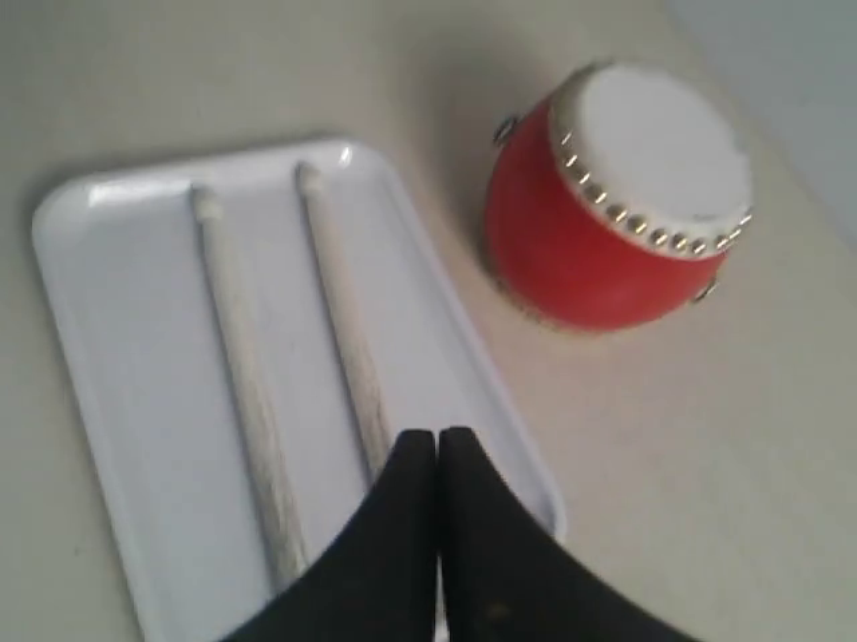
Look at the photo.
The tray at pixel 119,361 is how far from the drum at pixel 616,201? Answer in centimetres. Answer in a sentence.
Measured point to point, the drum at pixel 616,201 and the tray at pixel 119,361 are 24.0 centimetres apart.
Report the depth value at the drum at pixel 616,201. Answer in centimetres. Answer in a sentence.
The distance from the camera to the drum at pixel 616,201 is 30.5 centimetres.
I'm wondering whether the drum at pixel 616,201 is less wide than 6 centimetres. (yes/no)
No.
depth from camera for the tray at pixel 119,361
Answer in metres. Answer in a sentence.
From the viewpoint of this photo, the tray at pixel 119,361 is 0.305 metres away.
